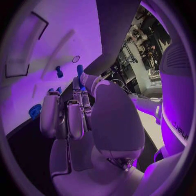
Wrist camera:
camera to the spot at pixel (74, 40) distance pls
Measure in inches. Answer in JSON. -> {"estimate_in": 3.1}
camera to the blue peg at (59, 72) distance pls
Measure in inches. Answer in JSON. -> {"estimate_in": 4.0}
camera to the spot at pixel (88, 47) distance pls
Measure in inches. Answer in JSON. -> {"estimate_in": 4.7}
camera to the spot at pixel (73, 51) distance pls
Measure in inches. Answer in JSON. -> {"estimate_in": 3.9}
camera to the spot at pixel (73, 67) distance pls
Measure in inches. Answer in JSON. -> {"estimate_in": 6.0}
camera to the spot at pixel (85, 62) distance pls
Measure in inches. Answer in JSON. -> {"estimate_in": 6.9}
